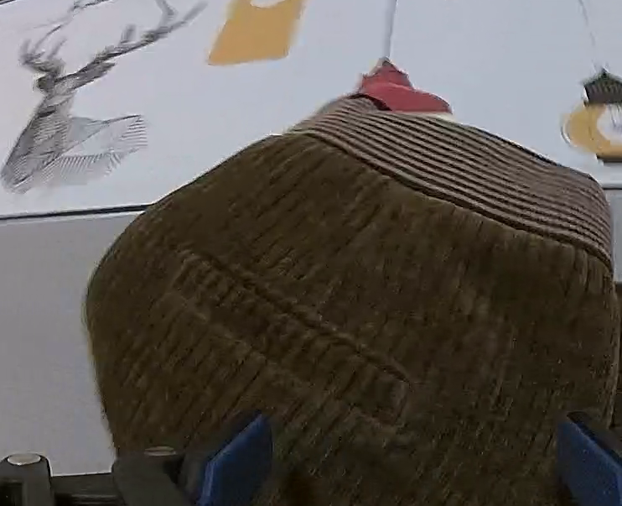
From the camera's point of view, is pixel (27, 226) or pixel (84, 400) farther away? Pixel (27, 226).
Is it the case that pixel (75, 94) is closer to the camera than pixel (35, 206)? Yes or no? No.
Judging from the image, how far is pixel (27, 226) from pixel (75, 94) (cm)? 12 centimetres.
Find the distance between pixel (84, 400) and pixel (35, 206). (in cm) 15 centimetres.
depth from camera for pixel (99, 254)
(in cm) 34 centimetres.
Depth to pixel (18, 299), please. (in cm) 33 centimetres.
